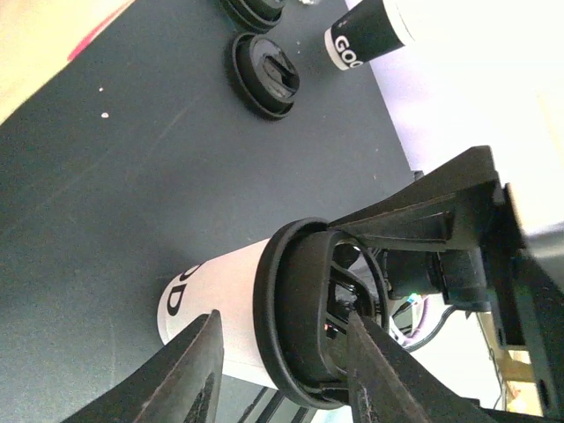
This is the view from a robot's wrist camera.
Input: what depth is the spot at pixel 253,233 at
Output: 29.3 centimeters
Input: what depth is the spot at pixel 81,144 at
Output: 20.1 centimeters
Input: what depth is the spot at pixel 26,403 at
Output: 15.7 centimeters
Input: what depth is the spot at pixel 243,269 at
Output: 15.8 centimeters
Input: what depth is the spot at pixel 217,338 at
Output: 8.6 centimeters
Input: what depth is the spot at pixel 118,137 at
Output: 22.0 centimeters
